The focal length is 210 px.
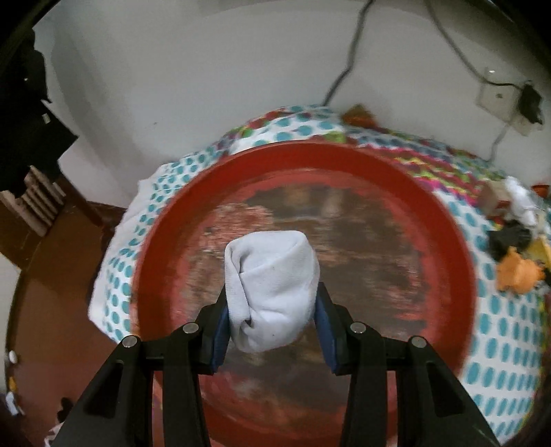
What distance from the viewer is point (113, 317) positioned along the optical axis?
0.299m

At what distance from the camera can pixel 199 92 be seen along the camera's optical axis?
0.366 metres

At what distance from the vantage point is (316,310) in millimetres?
100

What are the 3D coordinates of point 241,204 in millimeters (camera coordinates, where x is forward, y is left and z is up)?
(246, 39, 34)

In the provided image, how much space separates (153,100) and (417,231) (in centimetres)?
61.0

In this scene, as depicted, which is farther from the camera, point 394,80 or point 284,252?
point 394,80

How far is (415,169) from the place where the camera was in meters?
0.255

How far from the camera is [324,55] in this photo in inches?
9.92

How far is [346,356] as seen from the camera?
0.203 feet

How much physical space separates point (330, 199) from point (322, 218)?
0.030 m

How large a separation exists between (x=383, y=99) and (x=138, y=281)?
43.9 cm

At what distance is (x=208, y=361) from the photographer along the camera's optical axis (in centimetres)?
6.1

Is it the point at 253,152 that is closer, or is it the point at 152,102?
the point at 253,152

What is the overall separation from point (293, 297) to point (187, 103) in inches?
19.41

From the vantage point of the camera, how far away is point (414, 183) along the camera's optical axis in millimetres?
196

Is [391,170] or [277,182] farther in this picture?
[277,182]

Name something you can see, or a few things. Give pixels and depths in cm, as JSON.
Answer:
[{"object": "rolled white sock", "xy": [272, 289], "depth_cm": 9.5}, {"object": "red tray", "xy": [448, 241], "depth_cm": 16.6}]

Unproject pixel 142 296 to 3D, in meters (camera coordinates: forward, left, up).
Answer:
(0.158, 0.119, -0.057)
